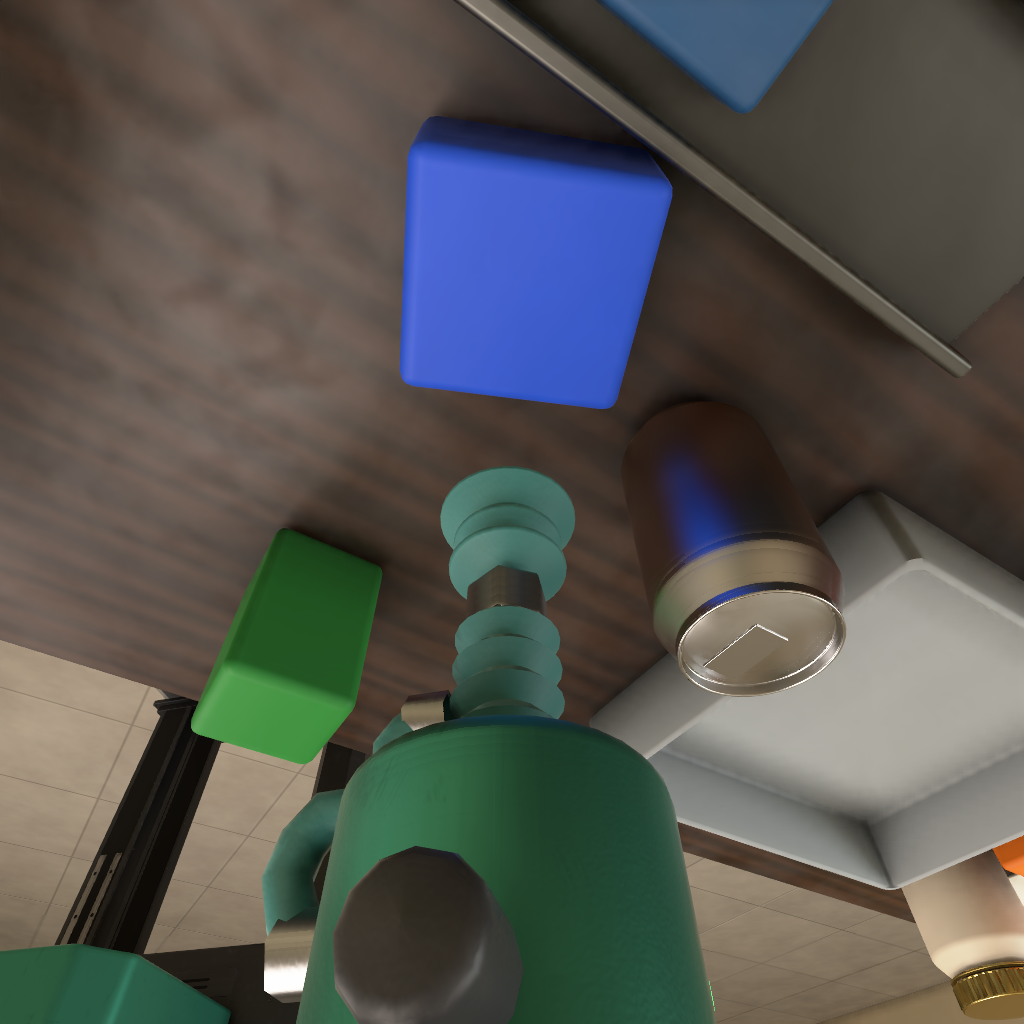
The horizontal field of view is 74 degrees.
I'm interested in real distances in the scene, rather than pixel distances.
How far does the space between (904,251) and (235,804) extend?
2.247m

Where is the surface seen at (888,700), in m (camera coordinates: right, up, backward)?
(0.227, -0.114, -0.405)

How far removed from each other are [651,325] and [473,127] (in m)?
0.096

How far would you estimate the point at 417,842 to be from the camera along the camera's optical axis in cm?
6.1

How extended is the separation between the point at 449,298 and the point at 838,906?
9.966ft

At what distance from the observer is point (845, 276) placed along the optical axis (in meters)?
0.222

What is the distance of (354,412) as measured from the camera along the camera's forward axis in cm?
28.2

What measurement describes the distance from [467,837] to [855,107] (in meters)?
0.239

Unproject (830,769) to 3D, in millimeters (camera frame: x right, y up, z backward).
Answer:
(216, -174, -455)

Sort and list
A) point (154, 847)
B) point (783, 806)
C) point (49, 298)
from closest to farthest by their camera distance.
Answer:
point (49, 298) < point (783, 806) < point (154, 847)

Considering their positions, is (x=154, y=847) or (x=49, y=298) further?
(x=154, y=847)

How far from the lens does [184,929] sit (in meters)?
2.641

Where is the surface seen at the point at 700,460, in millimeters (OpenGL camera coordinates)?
(67, 18, -237)

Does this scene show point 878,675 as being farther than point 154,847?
No

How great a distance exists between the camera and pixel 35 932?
2.658 metres

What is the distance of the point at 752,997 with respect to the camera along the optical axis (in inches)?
125.80

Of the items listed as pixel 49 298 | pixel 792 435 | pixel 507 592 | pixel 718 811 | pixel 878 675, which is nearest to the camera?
pixel 507 592

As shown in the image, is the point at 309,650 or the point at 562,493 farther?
the point at 309,650

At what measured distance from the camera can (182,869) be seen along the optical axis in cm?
229.9

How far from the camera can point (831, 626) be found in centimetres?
20.8

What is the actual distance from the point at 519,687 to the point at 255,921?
3109mm

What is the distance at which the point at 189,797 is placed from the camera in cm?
118.2

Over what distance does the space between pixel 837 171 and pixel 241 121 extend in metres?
0.193
